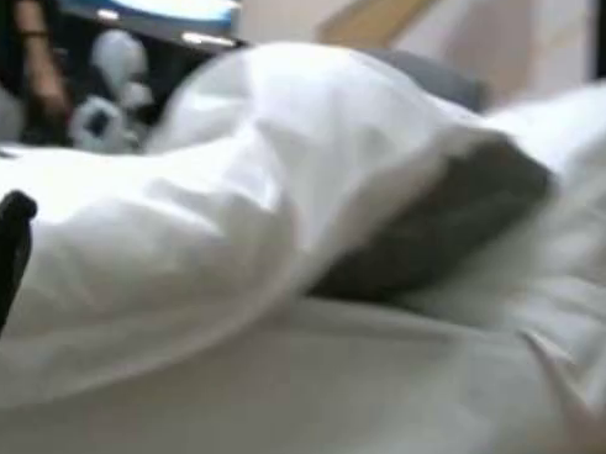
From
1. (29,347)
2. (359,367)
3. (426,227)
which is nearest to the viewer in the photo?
(29,347)

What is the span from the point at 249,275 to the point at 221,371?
6.8 cm

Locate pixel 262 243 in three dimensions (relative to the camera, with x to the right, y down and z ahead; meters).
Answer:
(-0.034, 0.010, 0.496)

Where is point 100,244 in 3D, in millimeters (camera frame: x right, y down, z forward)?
(-149, 10, 437)

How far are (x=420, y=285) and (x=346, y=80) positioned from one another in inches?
8.81

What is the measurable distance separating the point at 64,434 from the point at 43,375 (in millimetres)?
44

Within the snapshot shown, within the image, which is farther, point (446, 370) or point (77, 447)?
point (446, 370)

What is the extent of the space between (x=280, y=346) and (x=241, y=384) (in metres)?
0.043

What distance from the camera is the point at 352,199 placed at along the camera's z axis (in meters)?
0.551

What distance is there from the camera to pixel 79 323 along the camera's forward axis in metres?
0.435

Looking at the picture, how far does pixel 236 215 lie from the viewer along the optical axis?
48.5 centimetres

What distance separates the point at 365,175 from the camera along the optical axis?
22.05 inches

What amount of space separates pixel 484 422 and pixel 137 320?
346mm

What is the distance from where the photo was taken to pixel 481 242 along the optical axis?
712 millimetres

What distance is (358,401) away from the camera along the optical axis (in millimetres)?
550

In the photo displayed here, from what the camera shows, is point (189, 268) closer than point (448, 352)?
Yes

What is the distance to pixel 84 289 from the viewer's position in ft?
1.421

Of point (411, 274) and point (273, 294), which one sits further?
point (411, 274)

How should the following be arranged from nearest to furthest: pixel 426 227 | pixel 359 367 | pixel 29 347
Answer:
pixel 29 347 < pixel 359 367 < pixel 426 227

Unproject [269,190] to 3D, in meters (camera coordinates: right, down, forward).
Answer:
(-0.029, -0.023, 0.509)

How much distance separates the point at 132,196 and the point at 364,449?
0.879 feet

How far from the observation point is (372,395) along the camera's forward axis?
555mm

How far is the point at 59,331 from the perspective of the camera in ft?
1.412
